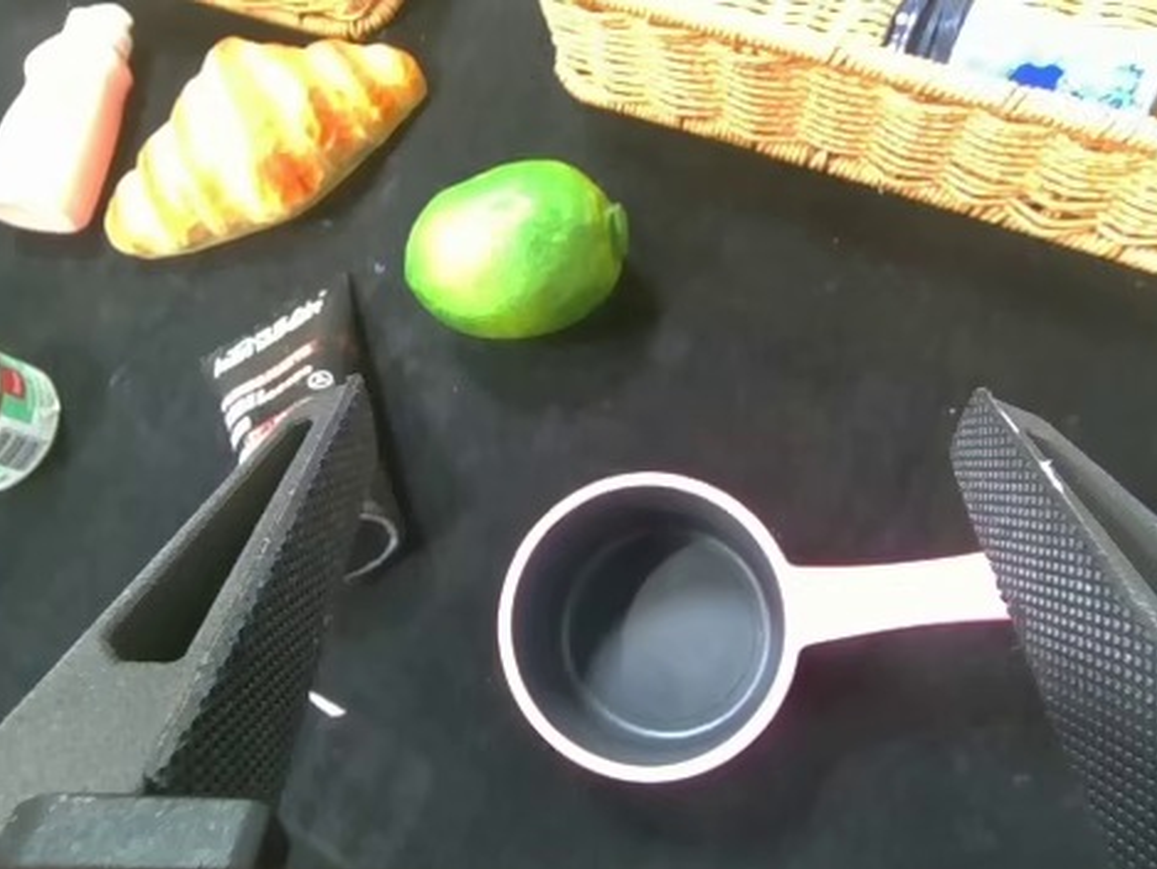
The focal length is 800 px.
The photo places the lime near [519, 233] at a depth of 26.9 cm.
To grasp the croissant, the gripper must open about 6.9 cm.
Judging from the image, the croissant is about 13.5 cm long.
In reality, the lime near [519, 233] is 7.8 cm wide.
